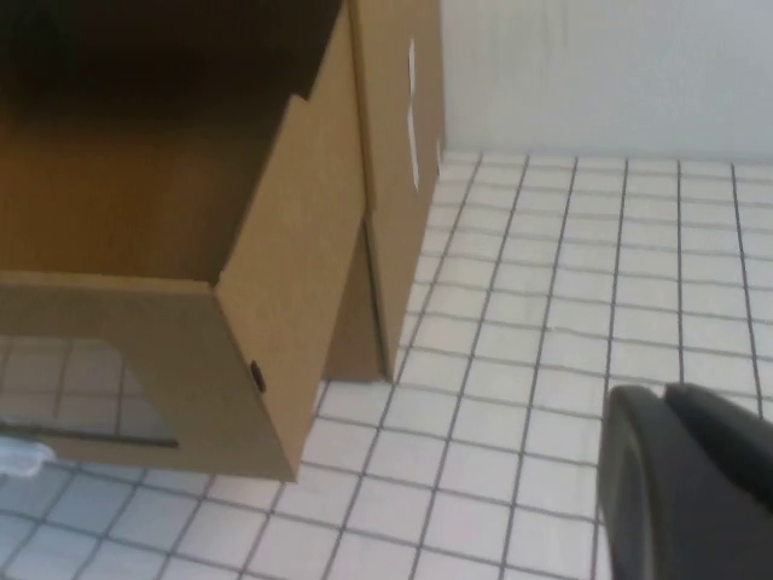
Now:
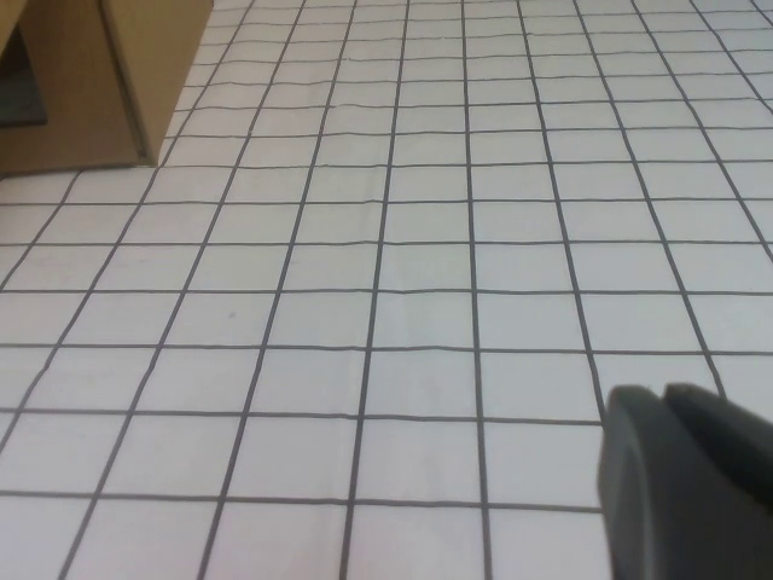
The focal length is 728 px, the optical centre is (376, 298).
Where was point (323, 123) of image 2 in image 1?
[539, 352]
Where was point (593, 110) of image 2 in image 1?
out of view
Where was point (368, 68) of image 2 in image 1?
[583, 281]
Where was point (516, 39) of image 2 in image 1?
[734, 262]
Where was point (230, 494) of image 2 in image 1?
out of view
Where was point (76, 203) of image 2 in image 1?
[328, 417]
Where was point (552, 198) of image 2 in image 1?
hidden
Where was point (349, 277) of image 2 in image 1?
[566, 557]
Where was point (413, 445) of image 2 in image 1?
out of view
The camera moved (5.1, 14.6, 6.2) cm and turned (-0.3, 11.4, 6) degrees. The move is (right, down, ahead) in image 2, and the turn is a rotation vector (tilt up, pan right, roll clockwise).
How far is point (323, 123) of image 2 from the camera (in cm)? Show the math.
Same point in image 1: (539, 352)
Lens distortion: small
Corrected for the turn = (539, 352) rotated by (0.3, -11.4, -6) degrees = (396, 337)
Parallax in y = 337 - 123 = 214 px
Pixels from centre = 337 - 298 = 39 px
Depth = (focal length * move down - pixels from centre * move ahead) / parallax = (728 * 14.6 - 39 * 6.2) / 214 = (10628.8 - 241.8) / 214 = 10387 / 214 = 48.5 cm
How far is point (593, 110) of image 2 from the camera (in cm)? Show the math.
Same point in image 1: out of view, so can't triangulate
Depth: about 48.0 cm
